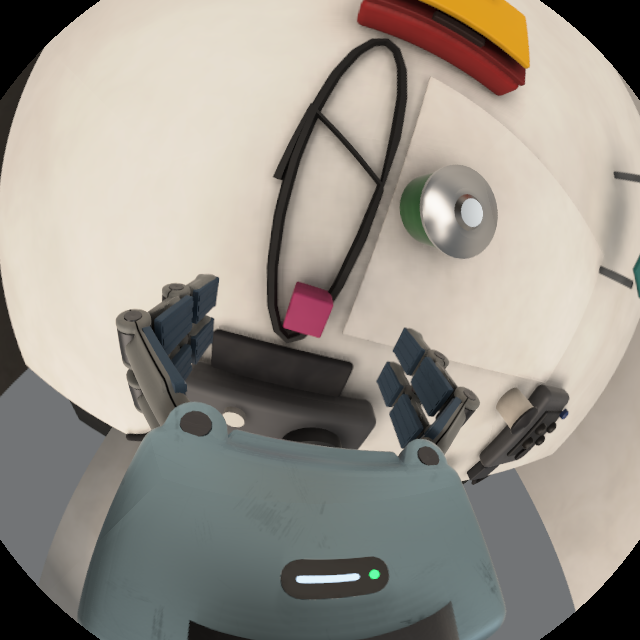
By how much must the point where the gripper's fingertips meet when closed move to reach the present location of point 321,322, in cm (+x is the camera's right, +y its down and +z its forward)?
(1.0, -0.8, 4.1)

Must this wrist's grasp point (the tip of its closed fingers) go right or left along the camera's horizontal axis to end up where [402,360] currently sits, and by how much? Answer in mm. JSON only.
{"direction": "right", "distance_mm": 61}

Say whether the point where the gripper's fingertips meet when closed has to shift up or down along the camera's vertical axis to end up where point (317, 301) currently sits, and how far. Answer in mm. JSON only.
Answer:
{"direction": "up", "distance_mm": 24}

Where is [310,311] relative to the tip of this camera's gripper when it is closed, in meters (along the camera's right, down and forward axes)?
(0.002, -0.016, 0.036)

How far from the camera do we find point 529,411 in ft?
0.78

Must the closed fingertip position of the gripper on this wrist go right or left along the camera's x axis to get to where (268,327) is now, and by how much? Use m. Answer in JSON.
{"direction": "left", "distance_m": 0.042}

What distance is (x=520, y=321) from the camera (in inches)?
9.02

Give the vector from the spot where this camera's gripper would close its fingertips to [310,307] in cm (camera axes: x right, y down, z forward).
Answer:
(0.2, -2.0, 3.5)

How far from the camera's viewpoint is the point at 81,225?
0.523ft

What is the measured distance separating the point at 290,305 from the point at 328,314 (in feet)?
0.10

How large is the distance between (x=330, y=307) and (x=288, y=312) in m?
0.03

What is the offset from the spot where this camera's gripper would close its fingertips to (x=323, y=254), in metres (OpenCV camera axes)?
(0.012, -0.067, 0.049)

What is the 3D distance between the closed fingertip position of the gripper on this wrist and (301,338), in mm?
73

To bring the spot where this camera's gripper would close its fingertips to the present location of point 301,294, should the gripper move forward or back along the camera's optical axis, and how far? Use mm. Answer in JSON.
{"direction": "forward", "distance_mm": 31}

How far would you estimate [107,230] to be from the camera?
0.554ft

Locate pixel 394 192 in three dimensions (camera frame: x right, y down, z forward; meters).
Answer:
(0.063, -0.107, 0.170)

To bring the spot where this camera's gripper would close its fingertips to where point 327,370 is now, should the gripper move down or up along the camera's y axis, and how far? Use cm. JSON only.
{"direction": "down", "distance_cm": 4.2}

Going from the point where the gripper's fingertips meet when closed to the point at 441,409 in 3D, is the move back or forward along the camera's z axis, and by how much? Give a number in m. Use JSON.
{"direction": "back", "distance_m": 0.048}

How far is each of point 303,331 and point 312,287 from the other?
4.0 centimetres

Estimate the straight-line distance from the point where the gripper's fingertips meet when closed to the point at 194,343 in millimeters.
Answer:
68
